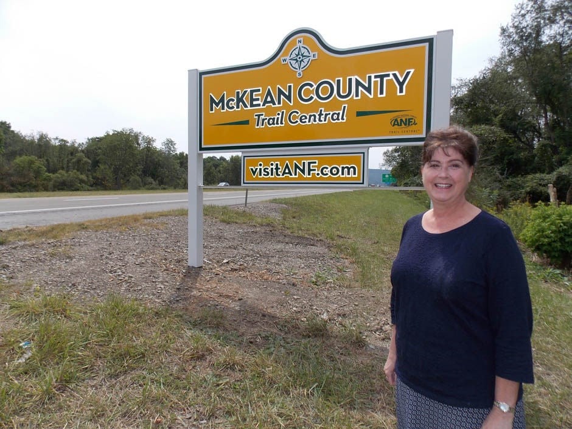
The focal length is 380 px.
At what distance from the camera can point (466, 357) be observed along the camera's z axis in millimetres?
1339

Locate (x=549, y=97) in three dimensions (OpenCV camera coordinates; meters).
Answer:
(18.45, -8.22, 26.28)

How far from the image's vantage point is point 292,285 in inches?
188

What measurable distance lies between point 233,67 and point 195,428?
4.19 metres

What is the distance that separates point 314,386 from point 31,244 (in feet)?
16.6

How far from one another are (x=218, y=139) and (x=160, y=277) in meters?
1.95

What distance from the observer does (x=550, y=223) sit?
7.69 metres

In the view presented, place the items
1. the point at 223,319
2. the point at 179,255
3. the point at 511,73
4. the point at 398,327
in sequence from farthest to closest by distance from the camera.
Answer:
the point at 511,73, the point at 179,255, the point at 223,319, the point at 398,327

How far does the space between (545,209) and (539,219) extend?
19.2 inches

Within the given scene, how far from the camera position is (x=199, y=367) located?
2.78m

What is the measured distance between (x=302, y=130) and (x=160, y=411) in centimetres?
325

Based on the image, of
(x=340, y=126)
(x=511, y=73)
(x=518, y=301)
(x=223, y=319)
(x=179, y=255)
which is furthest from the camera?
(x=511, y=73)

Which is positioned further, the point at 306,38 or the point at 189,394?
the point at 306,38

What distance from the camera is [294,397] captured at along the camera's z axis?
2.49 m

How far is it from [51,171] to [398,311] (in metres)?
52.6

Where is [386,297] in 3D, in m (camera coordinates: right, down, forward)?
(1.22, 1.00, 4.56)

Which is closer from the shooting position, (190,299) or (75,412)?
(75,412)

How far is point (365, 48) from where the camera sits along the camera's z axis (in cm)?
410

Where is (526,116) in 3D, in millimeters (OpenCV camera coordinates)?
(18389, -7505, 28781)

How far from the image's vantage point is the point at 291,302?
164 inches

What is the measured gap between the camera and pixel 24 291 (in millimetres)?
3814

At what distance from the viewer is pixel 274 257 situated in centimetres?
608

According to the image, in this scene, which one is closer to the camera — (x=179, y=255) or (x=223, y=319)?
(x=223, y=319)
